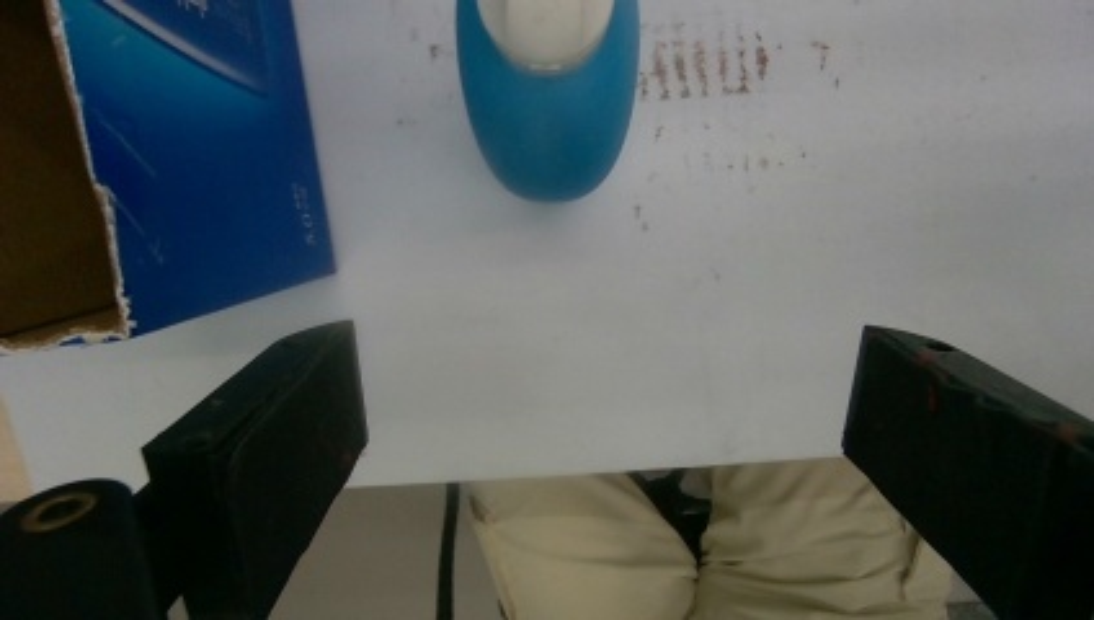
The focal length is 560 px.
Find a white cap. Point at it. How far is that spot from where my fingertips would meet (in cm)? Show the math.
Where the fingertips would meet: at (595, 348), depth: about 11.4 cm
White cap: at (545, 32), depth: about 13.3 cm
Ahead = object depth - fingertip depth = 13.3 - 11.4 = 1.9 cm
Right of the fingertips: about -1.0 cm
Down from the fingertips: about -7.4 cm
Distance = sqrt(ahead^2 + right^2 + down^2) = sqrt(1.9^2 + (-1.0)^2 + (-7.4)^2) = 7.7 cm
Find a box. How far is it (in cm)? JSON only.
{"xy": [166, 215], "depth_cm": 19.4}
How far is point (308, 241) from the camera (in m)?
0.301
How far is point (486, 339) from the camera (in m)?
0.345
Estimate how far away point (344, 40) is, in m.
0.309
